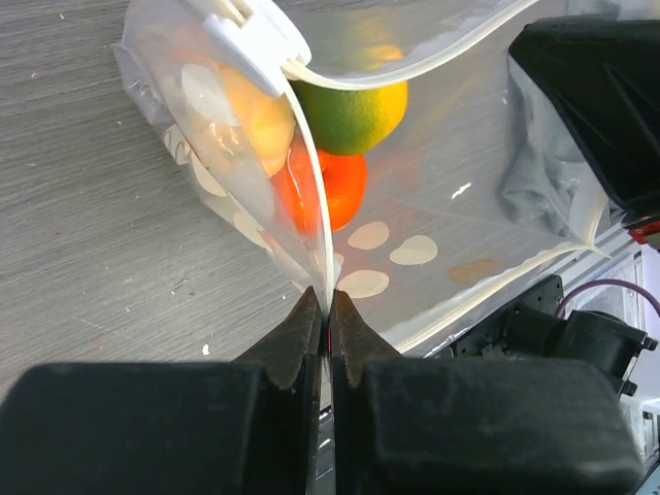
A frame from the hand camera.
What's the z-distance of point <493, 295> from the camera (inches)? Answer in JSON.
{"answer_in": 19.5}
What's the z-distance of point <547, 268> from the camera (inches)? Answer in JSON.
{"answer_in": 21.3}
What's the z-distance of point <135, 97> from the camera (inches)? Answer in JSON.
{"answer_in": 11.2}
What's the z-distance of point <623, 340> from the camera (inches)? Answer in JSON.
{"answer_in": 15.3}
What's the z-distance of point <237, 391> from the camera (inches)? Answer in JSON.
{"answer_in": 1.3}
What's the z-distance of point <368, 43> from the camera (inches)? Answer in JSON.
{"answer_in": 14.2}
